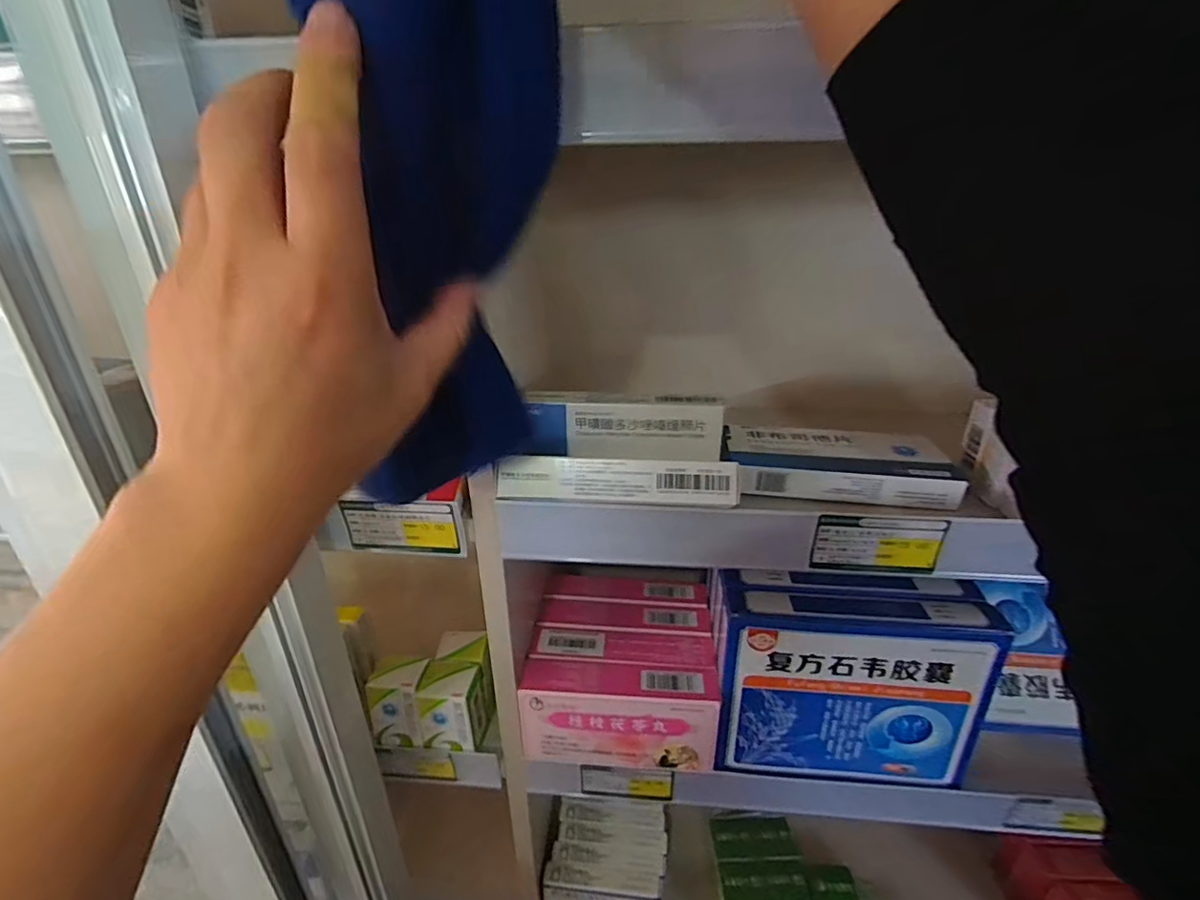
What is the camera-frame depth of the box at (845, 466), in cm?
36.5
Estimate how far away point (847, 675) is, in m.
0.37
